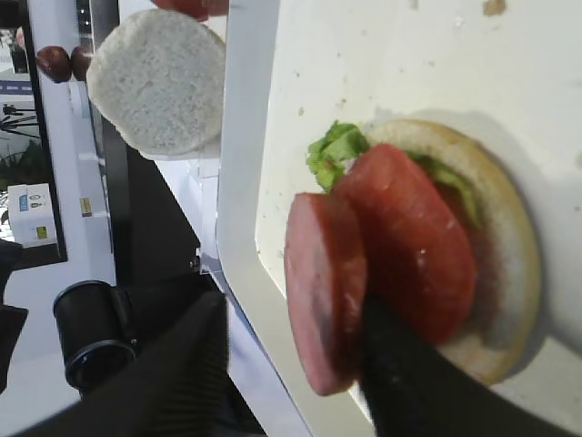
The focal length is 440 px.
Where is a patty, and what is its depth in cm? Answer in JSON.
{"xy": [326, 301], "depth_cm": 11.0}
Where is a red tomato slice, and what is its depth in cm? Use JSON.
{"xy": [409, 247], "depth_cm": 12.5}
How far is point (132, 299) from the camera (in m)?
0.453
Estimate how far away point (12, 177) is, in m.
3.487
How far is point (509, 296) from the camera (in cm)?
11.7
